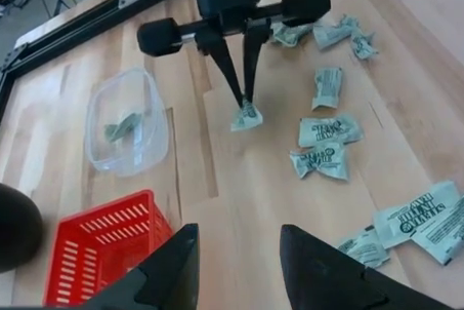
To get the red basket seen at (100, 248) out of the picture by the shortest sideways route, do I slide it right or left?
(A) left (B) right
(A) left
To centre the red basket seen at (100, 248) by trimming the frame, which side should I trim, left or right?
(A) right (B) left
(A) right
